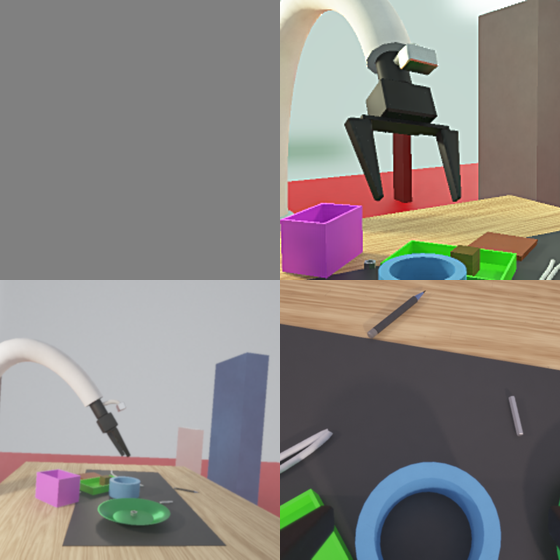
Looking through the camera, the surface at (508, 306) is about 14.9 inches away.
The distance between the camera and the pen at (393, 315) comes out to 13.9 inches.
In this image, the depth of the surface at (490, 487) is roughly 11.0 inches.
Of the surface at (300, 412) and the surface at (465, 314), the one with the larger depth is the surface at (465, 314).
